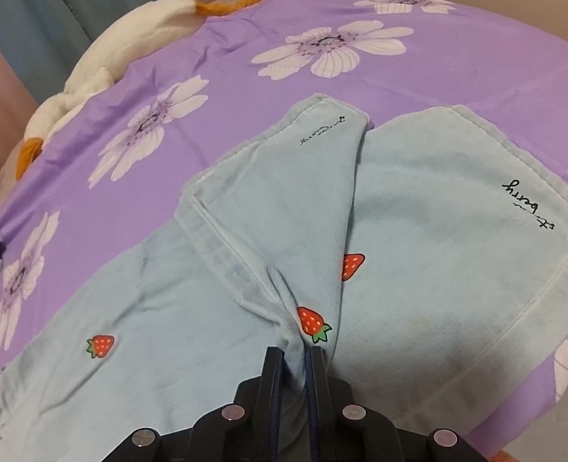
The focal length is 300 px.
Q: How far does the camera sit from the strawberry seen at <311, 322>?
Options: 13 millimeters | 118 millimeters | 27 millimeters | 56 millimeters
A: 118 millimeters
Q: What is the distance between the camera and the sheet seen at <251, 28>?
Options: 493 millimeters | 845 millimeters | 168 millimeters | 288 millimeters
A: 493 millimeters
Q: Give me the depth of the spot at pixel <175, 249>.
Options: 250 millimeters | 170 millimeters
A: 170 millimeters
